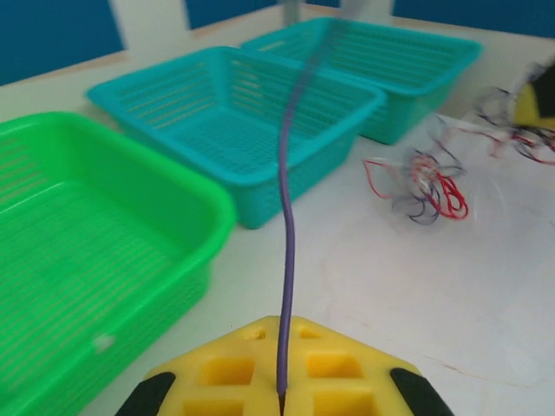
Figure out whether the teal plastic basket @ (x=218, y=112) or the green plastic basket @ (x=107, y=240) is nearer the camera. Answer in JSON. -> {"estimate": "green plastic basket"}
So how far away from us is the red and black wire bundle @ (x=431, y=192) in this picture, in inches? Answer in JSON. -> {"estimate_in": 16.5}
